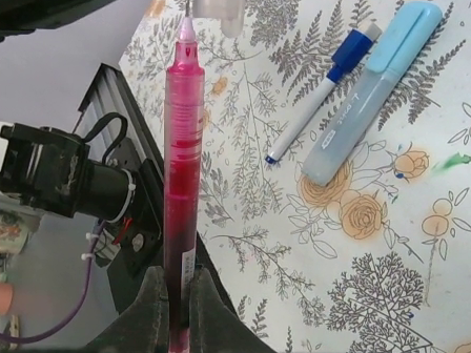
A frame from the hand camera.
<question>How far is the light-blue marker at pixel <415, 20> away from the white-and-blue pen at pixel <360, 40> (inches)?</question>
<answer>They're about 1.5 in apart.</answer>
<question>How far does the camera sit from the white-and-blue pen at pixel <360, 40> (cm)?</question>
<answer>About 26.4 cm.</answer>
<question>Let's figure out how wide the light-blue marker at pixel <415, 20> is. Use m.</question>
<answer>About 0.020 m, judging by the image.</answer>
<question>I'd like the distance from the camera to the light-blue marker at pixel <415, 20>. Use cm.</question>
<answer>I'd estimate 23.1 cm.</answer>
